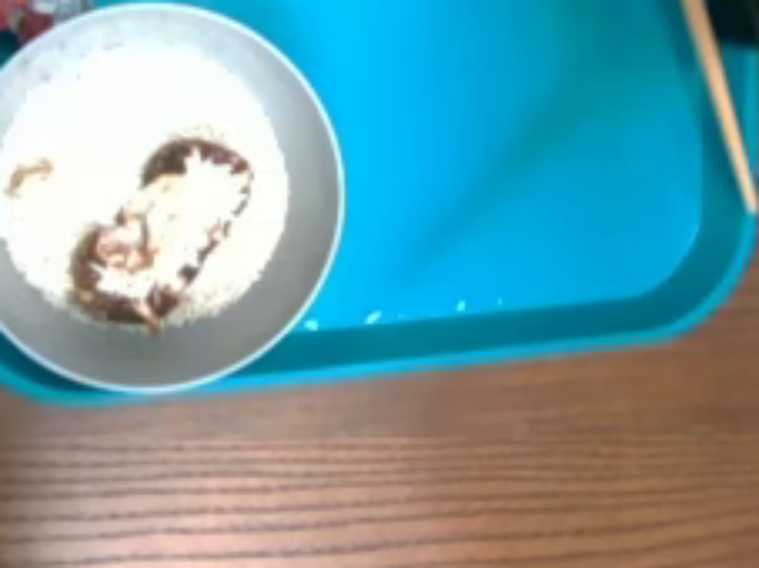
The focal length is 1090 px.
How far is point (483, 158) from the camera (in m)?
0.403
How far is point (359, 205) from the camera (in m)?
0.394
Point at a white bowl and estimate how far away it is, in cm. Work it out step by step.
Location: (112, 355)
Edge pixels: (147, 5), (147, 392)
Size in the image = 392 − 5 = 387 px
True size ≈ 12.2 cm
Distance from the camera = focal length × true size / size in the image = 1090 × 12.2 / 387 = 34.4 cm
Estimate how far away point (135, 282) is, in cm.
35.1
